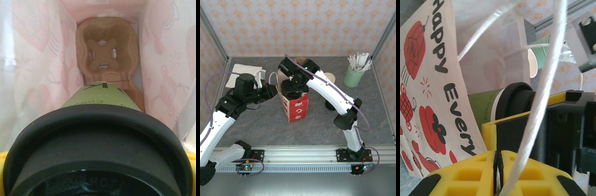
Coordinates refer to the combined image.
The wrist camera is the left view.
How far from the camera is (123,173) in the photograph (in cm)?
5.3

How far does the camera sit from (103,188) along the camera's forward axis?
6.2cm

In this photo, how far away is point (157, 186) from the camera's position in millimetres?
54

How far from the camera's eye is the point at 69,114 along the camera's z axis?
0.06 m

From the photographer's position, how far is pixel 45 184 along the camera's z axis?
58 mm

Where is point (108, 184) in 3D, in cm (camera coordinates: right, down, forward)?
(0.4, 3.3, 6.1)

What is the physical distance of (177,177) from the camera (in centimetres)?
6.7

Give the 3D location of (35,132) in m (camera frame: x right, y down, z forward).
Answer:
(-0.025, 0.014, 0.065)

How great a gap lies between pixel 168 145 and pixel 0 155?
79 millimetres

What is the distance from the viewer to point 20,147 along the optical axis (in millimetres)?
66

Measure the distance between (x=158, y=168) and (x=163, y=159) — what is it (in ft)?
0.04

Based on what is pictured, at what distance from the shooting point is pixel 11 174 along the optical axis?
0.209ft

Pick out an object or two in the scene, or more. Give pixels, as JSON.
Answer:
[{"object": "coffee cup", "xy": [98, 104]}, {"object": "brown carrier", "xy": [104, 53]}]

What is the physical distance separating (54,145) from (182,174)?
5.4 centimetres
